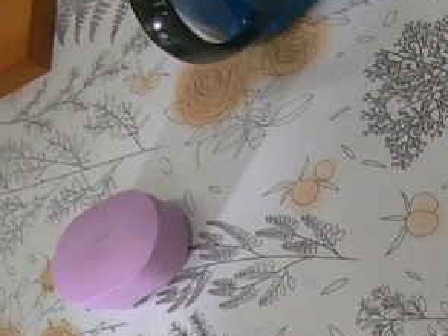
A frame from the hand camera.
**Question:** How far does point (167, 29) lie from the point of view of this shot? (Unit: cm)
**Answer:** 19.7 centimetres.

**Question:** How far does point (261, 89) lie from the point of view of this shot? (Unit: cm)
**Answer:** 25.7 centimetres.

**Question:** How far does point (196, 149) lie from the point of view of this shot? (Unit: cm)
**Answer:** 26.7 centimetres.

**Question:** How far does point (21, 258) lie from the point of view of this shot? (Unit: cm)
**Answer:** 31.2 centimetres.

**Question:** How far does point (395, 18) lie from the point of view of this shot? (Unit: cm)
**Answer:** 22.8 centimetres.

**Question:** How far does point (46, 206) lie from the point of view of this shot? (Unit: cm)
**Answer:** 31.5 centimetres.

